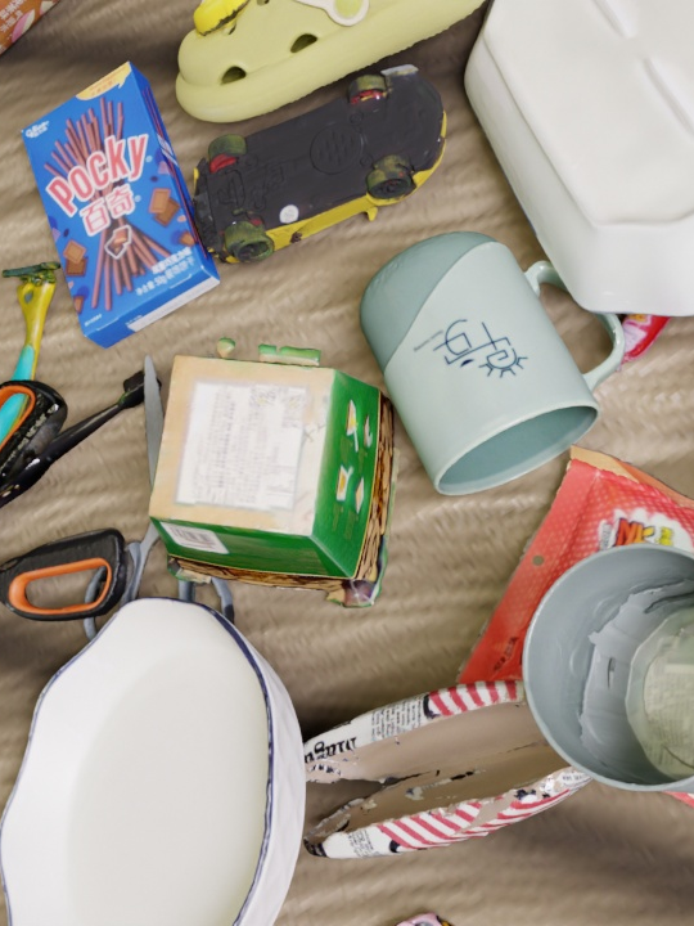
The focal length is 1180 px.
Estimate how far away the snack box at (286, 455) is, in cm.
57.7
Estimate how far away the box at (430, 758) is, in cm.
52.2
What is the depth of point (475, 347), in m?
0.525
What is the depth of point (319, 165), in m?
0.628
